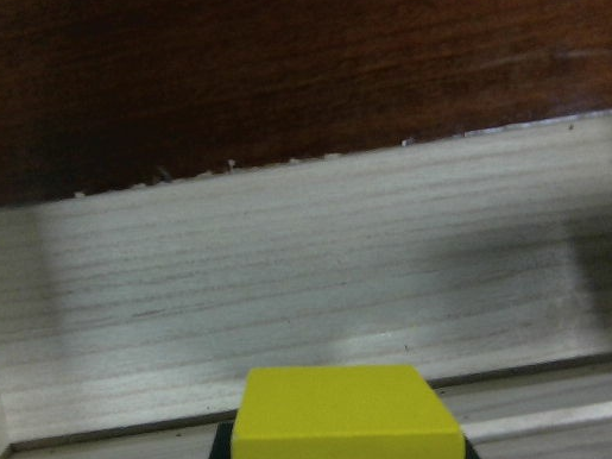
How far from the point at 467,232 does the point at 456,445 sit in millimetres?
138

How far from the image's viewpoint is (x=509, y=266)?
253 mm

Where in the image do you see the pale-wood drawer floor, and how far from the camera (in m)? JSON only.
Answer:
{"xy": [302, 310], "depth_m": 0.253}

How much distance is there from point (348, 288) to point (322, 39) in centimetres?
12.4

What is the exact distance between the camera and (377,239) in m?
0.251

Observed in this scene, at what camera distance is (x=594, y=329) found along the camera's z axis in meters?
0.255

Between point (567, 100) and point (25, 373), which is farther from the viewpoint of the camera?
point (25, 373)

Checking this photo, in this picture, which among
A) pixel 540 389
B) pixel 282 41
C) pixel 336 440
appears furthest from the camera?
pixel 540 389

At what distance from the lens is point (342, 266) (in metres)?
0.252

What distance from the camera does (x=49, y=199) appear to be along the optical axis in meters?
0.163

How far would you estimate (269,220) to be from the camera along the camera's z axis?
24.9 centimetres

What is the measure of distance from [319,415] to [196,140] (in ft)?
0.278

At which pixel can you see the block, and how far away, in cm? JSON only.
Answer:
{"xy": [348, 453], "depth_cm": 12.7}

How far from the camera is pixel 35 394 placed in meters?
0.254

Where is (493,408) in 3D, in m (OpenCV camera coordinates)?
(0.081, 0.077, 0.235)

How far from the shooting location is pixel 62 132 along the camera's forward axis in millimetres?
162

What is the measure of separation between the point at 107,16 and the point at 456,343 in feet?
0.642

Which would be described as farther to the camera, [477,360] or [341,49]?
[477,360]

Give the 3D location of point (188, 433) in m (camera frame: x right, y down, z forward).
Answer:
(-0.055, 0.095, 0.252)
